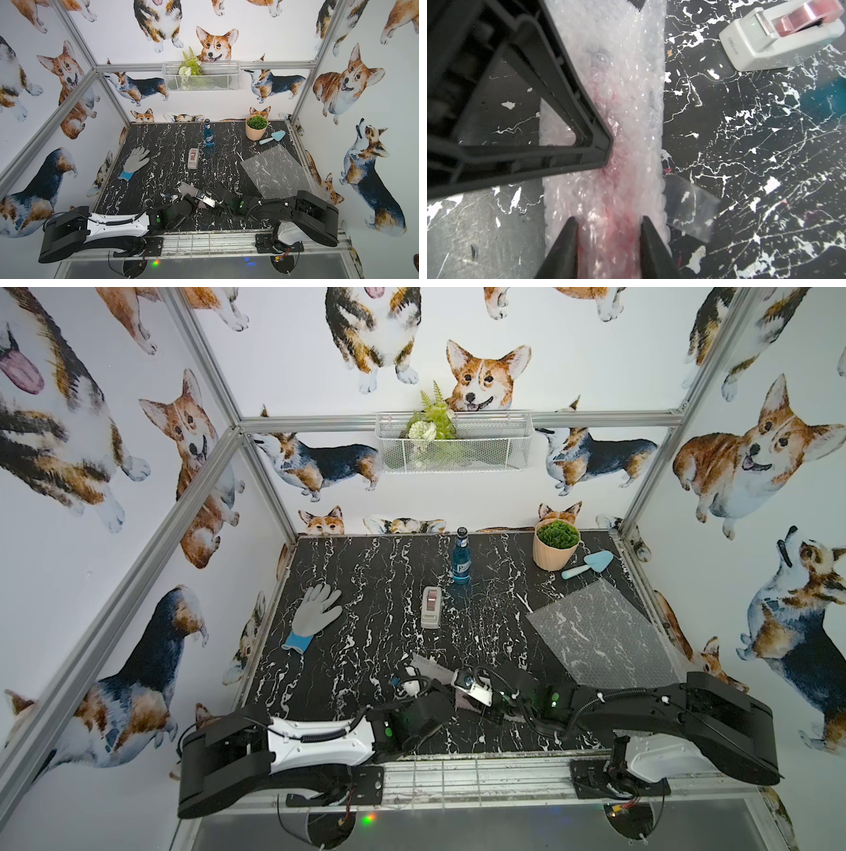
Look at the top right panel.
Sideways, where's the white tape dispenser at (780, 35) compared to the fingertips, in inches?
right: 7.1 in
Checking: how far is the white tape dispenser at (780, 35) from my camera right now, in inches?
8.5 in
